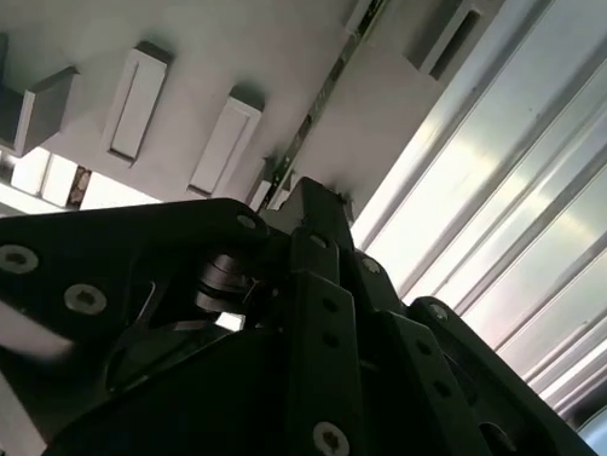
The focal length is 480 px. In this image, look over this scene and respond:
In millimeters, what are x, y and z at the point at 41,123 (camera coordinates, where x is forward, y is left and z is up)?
(213, 120, 48)

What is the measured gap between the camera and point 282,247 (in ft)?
0.410

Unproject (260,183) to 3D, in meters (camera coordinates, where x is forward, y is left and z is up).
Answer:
(0.237, 0.021, 0.022)

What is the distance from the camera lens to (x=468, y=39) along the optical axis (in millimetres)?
196

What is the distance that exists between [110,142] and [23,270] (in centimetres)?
17.5

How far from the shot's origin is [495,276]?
0.294 metres

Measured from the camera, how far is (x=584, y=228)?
0.277 metres

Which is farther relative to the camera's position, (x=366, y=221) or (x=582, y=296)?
(x=582, y=296)

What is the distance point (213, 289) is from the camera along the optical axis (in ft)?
0.364

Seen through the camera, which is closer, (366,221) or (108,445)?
(108,445)

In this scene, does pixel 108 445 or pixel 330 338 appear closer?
pixel 108 445

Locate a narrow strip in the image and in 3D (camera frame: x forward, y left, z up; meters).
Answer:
[323, 92], at (0.229, -0.009, 0.064)

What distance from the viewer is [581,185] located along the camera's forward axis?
0.864ft

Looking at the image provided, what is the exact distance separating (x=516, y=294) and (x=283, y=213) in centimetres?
21.4

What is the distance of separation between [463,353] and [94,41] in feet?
0.675

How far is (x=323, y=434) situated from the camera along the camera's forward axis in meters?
0.066

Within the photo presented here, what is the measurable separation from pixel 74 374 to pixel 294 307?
39 millimetres

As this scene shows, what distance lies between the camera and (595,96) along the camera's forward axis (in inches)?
9.43
